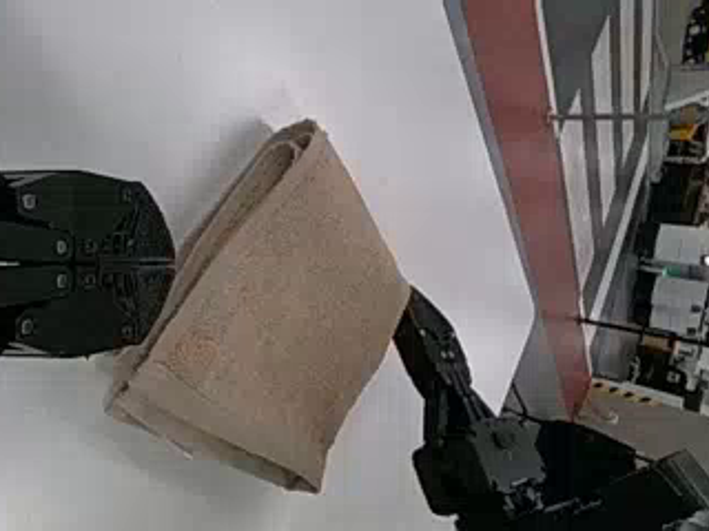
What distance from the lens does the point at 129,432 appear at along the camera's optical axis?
0.272 m

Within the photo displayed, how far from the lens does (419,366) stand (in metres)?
0.390

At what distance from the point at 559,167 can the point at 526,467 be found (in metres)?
3.812

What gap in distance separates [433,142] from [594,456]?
416.3 centimetres

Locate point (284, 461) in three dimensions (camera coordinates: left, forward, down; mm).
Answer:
(47, 316, 130)

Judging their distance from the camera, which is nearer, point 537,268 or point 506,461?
point 506,461

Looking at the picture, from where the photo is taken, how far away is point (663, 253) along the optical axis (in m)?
7.777

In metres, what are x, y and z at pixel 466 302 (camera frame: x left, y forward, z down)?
(-0.146, 0.639, 0.048)

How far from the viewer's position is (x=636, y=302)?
8.529 metres

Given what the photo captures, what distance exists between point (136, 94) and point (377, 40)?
22.4cm

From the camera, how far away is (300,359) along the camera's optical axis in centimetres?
33.1

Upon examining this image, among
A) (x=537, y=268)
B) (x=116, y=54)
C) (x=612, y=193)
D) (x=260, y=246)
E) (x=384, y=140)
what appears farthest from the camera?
(x=612, y=193)

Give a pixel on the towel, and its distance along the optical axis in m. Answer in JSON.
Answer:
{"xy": [275, 308], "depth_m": 0.304}

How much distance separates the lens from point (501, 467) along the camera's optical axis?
343mm

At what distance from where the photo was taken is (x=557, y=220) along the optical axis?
3975 mm

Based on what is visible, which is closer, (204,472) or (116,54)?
(116,54)

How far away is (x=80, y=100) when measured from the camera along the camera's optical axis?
0.222 meters

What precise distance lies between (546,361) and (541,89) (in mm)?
2479
